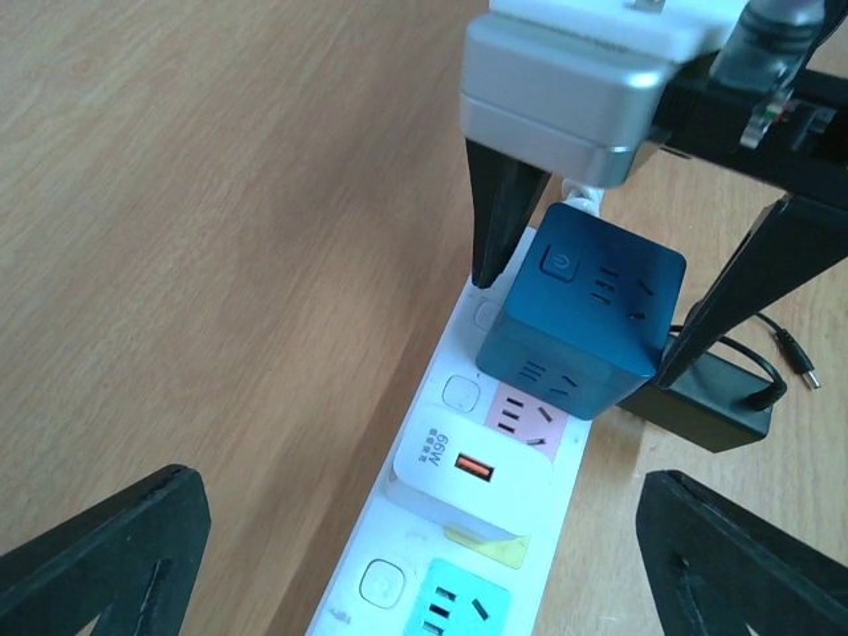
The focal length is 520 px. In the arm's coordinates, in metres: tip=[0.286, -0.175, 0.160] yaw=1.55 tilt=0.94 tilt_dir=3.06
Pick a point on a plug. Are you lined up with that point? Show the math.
Plug: pixel (460, 476)
Where the gripper would land, going straight down: (399, 543)
Error right in the picture ~ 0.017 m
Error up in the picture ~ 0.016 m
Picture right, in the arm's axes = (cos(yaw), sin(yaw)) = (cos(1.55), sin(1.55)) = (0.021, 1.000)
Picture up, in the arm's axes = (-sin(yaw), cos(yaw)) = (-1.000, 0.021)
Move = error right * picture right + error up * picture up = 0.017 * (0.021, 1.000) + 0.016 * (-1.000, 0.021) = (-0.016, 0.017) m
New position = tip + move = (0.286, -0.175) + (-0.016, 0.017) = (0.270, -0.158) m
Distance to move = sqrt((-0.016)**2 + 0.017**2) = 0.023 m
Lined up (within 0.02 m)? 0.023 >= 0.02, so no
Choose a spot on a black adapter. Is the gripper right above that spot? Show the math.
Black adapter: pixel (708, 410)
Where the gripper would land, going straight down: (399, 543)
Error right in the picture ~ 0.115 m
Error up in the picture ~ 0.045 m
Picture right, in the arm's axes = (cos(yaw), sin(yaw)) = (cos(1.55), sin(1.55)) = (0.021, 1.000)
Picture up, in the arm's axes = (-sin(yaw), cos(yaw)) = (-1.000, 0.021)
Move = error right * picture right + error up * picture up = 0.115 * (0.021, 1.000) + 0.045 * (-1.000, 0.021) = (-0.043, 0.116) m
New position = tip + move = (0.286, -0.175) + (-0.043, 0.116) = (0.243, -0.059) m
Distance to move = sqrt((-0.043)**2 + 0.116**2) = 0.124 m
Lined up (within 0.02 m)? 0.124 >= 0.02, so no
